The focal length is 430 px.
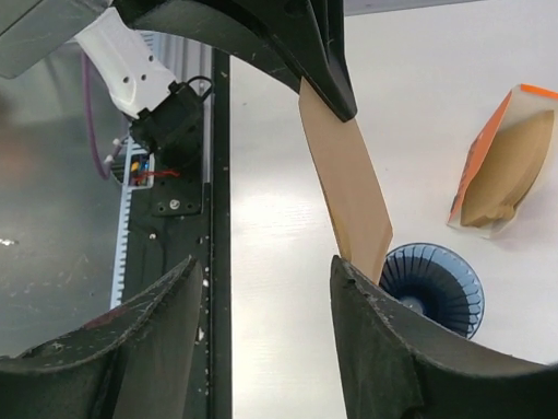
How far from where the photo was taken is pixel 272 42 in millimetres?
163

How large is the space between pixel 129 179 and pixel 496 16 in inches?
24.68

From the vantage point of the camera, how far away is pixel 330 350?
19.87 inches

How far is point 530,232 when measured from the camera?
0.536 metres

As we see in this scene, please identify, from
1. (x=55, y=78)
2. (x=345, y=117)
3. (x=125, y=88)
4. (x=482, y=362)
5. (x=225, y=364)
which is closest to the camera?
(x=482, y=362)

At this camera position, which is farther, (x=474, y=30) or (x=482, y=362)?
(x=474, y=30)

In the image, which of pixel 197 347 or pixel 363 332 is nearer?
pixel 363 332

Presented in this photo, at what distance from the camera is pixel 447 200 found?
1.851ft

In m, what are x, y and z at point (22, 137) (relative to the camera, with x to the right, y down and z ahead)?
(-0.410, -0.115, 0.675)

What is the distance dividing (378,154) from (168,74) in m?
0.299

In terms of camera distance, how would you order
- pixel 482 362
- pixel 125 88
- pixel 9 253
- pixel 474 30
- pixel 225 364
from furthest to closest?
1. pixel 474 30
2. pixel 9 253
3. pixel 225 364
4. pixel 125 88
5. pixel 482 362

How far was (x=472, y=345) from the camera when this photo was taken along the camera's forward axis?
78mm

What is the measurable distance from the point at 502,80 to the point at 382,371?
670 mm

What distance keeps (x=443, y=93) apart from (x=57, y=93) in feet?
2.027

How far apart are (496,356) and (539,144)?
0.486 metres

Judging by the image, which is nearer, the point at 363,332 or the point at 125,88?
the point at 363,332

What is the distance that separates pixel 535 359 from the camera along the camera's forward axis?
1.566 feet

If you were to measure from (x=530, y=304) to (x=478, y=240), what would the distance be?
93 millimetres

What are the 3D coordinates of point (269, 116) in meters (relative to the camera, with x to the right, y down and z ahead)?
(-0.015, -0.140, 0.648)

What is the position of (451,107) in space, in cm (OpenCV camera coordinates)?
(25.0, -14.8, 62.0)

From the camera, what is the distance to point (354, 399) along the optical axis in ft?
0.343

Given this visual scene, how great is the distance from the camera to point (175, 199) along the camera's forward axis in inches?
23.46

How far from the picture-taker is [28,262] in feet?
1.920
